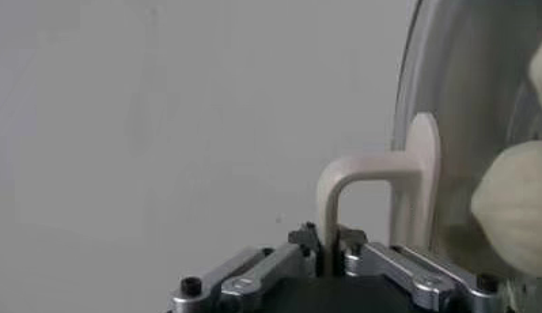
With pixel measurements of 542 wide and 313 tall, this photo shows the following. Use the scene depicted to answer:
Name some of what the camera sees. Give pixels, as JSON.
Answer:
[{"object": "glass", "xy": [461, 52]}]

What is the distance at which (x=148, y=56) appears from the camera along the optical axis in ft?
1.621

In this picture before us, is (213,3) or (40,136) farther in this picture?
(40,136)

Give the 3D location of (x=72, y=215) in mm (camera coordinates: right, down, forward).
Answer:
(-224, 66, 526)

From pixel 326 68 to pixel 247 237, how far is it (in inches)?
8.15

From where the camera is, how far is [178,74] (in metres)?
0.494

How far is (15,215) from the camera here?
533 millimetres

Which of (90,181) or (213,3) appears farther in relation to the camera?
(90,181)

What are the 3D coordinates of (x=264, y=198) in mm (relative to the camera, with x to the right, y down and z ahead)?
(-7, 46, 504)

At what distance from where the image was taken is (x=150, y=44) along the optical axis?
1.615 ft

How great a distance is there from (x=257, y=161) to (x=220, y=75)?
0.102 meters

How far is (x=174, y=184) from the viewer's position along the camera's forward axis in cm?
51.0

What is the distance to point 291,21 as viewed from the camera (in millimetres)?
476

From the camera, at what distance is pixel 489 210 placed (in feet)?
0.849

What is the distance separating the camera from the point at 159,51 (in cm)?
49.2

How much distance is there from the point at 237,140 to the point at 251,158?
0.084ft

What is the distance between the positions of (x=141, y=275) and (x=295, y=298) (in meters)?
0.400
